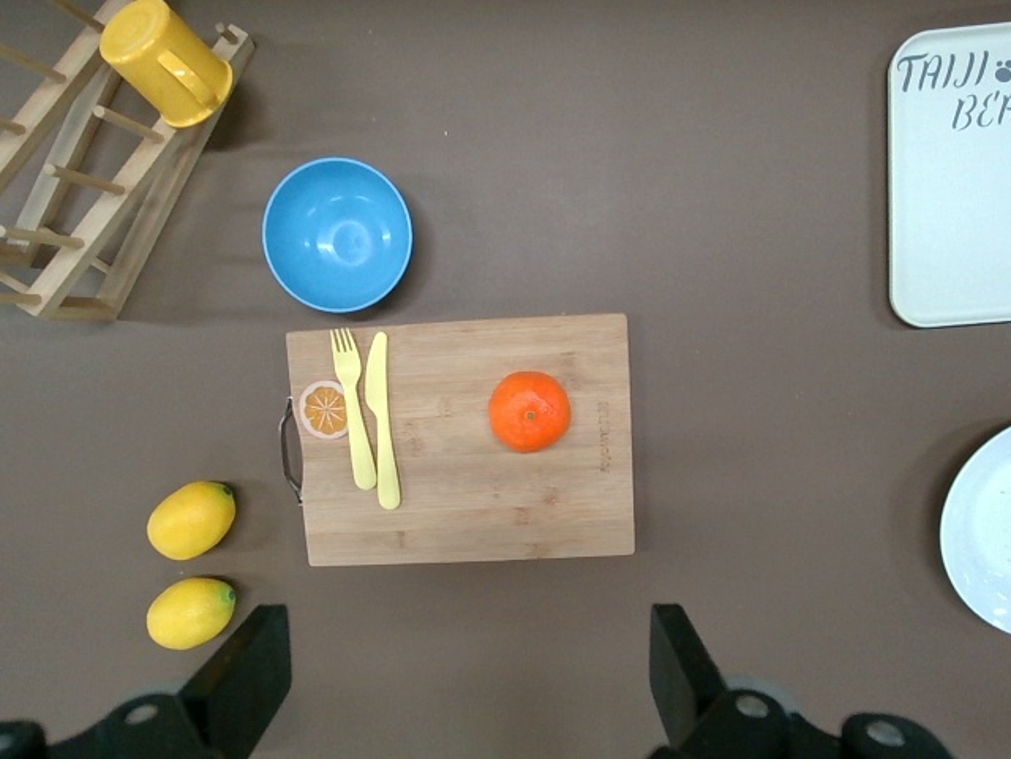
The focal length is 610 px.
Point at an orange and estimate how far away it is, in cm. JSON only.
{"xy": [528, 407], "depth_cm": 53.3}
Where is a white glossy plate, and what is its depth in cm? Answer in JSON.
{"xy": [977, 506], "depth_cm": 58.7}
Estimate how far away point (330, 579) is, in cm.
63.2
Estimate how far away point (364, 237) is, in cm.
58.3
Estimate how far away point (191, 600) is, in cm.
59.3
